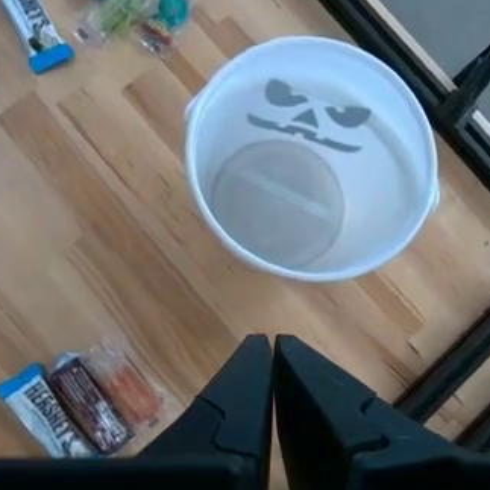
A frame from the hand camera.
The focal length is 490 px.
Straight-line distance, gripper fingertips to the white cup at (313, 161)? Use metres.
0.318 m.
